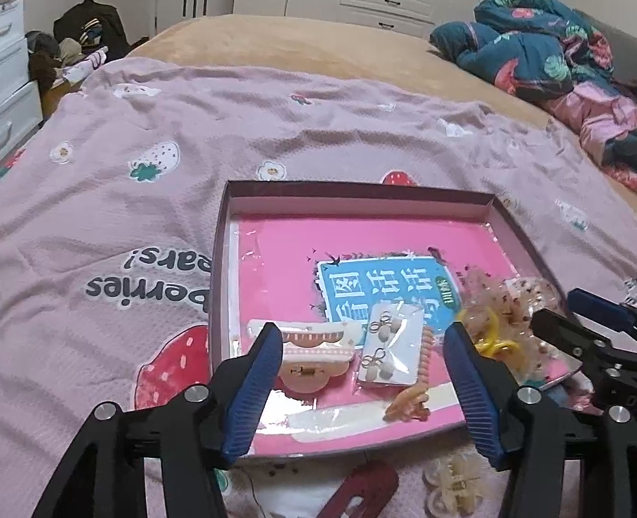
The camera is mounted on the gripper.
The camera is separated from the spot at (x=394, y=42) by 114 centimeters.
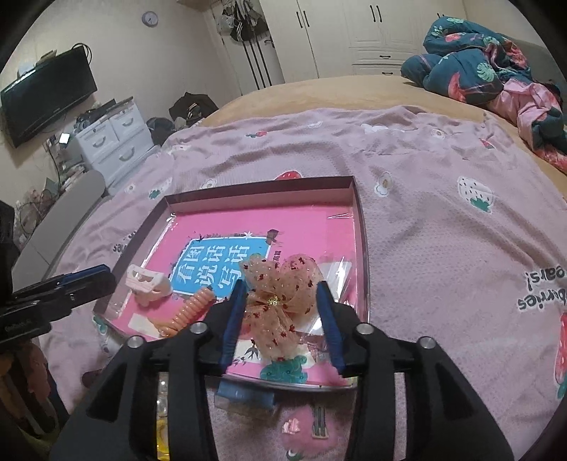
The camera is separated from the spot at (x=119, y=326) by 20 centimeters.
